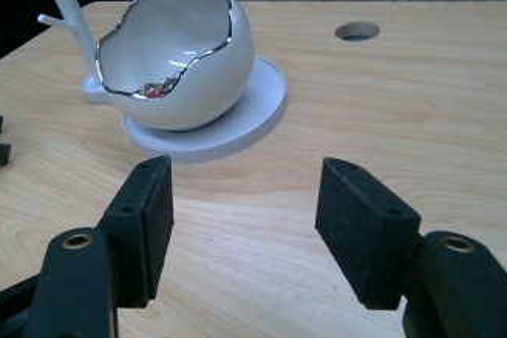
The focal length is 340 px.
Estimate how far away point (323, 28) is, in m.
0.416
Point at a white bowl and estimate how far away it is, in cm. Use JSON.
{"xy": [175, 53], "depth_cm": 33.6}
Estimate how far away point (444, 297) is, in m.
0.057
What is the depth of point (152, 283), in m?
0.079
